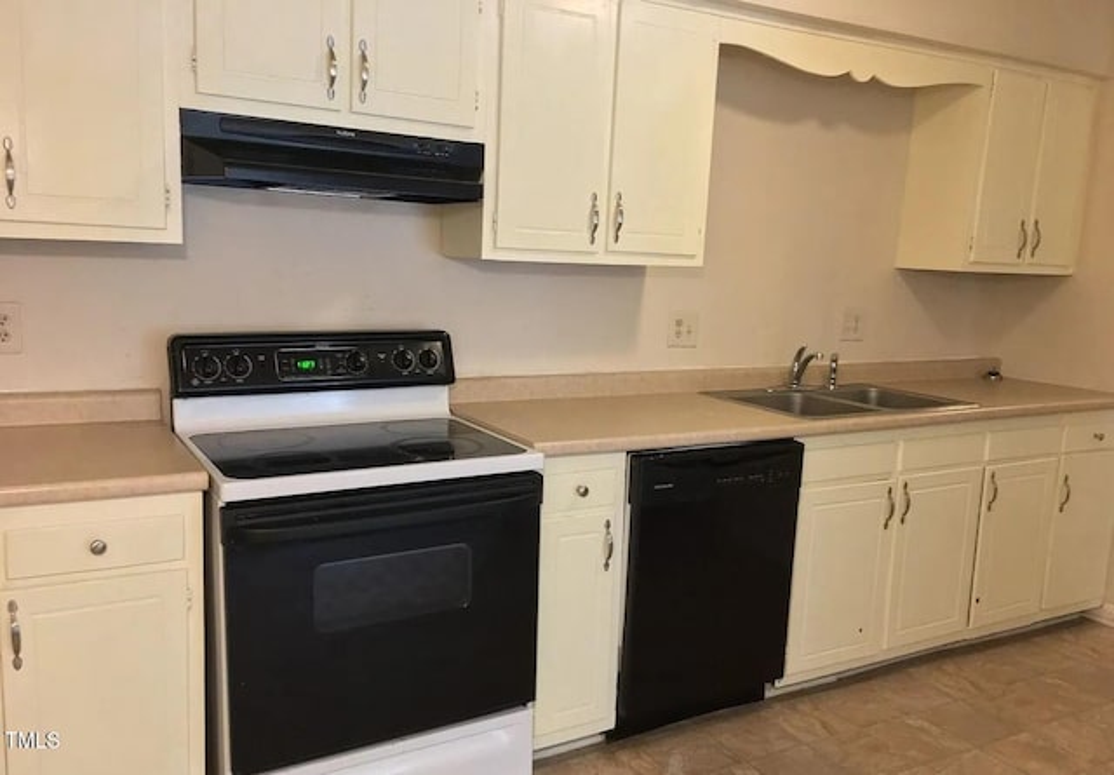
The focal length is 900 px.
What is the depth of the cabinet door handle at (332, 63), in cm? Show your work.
Edges: (331, 35), (332, 100)
Actual size ~ 15.8 cm
Size in the image = sqrt((332 - 331)**2 + (100 - 35)**2) = 65 px
Depth = focal length * actual size / size in the image = 900 * 15.8 / 65 = 218.8 cm
